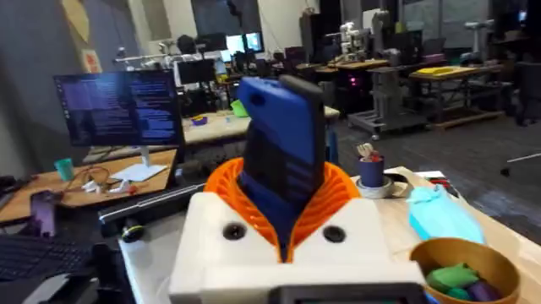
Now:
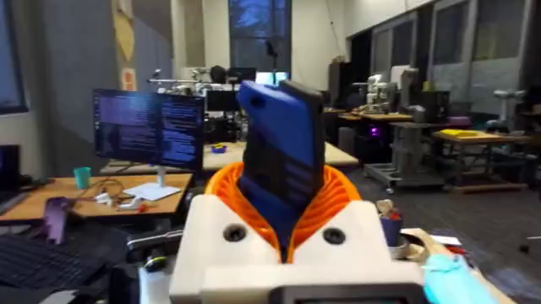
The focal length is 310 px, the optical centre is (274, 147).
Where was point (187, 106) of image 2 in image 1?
[156, 81]
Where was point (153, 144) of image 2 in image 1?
[129, 126]
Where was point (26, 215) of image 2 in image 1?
[16, 215]
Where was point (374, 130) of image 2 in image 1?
[352, 80]
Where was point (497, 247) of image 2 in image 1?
[478, 174]
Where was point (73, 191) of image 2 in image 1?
[58, 184]
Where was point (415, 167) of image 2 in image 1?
[397, 111]
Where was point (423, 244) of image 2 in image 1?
[406, 181]
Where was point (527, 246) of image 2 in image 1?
[507, 168]
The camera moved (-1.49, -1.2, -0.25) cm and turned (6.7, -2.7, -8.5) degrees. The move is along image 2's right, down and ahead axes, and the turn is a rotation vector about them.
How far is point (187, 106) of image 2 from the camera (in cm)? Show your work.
Same point in image 1: (156, 81)
Lens distortion: small
With the camera's turn undone = (156, 81) rotated by (-6.7, 2.7, 8.5) degrees = (183, 104)
Parallax in x = 183 - 187 = -4 px, too small to triangulate
Estimated depth ≈ 143.3 cm
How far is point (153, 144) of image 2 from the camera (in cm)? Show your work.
Same point in image 1: (129, 126)
Lens distortion: small
With the camera's turn undone = (129, 126) rotated by (-6.7, 2.7, 8.5) degrees = (149, 143)
Parallax in x = 149 - 153 = -4 px, too small to triangulate
Estimated depth ≈ 150.6 cm
